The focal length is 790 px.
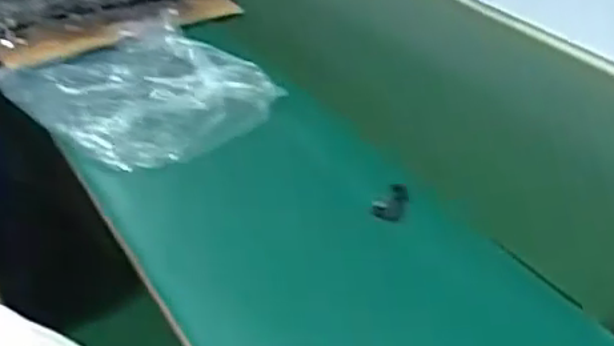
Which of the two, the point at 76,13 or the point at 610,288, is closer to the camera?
the point at 76,13

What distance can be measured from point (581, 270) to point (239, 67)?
93.2cm

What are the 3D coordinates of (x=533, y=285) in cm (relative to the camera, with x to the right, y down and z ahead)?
(23.3, 11.6, 80.4)

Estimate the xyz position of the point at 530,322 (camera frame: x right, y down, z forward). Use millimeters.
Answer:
(217, 145, 758)

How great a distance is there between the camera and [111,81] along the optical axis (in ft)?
3.743

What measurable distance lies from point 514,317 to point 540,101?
0.789m

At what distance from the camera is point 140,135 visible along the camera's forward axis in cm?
109.5

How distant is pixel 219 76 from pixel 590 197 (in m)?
0.813

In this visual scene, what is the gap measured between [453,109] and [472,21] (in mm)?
318

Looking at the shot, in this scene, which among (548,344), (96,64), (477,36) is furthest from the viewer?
(477,36)

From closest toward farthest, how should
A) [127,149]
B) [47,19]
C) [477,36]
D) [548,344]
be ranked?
1. [548,344]
2. [127,149]
3. [47,19]
4. [477,36]

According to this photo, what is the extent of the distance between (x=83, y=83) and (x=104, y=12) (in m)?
0.225

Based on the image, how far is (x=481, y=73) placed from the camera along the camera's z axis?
1.577 meters

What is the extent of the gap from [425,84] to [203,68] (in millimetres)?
700

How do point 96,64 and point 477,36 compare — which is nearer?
point 96,64

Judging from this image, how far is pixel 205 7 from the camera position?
1359 mm

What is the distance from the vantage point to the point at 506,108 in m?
1.586

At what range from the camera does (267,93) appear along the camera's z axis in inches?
43.99

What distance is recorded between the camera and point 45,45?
1.333 metres

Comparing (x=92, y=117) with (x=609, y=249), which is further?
(x=609, y=249)

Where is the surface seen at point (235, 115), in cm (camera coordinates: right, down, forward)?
(-10.1, -8.1, 110.5)

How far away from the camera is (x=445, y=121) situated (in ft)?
5.855

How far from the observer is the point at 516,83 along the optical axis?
4.908 feet
